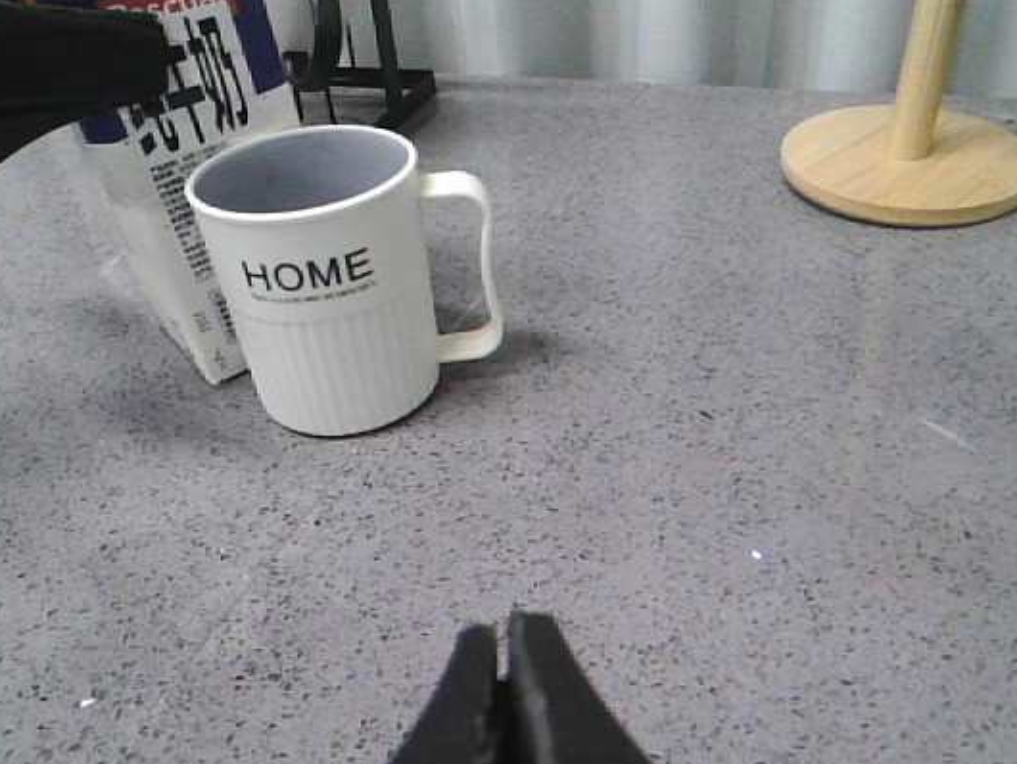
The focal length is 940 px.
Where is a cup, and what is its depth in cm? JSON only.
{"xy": [307, 214], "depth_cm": 29.4}
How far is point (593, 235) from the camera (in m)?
0.479
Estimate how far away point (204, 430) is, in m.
0.376
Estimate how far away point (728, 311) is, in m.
0.409
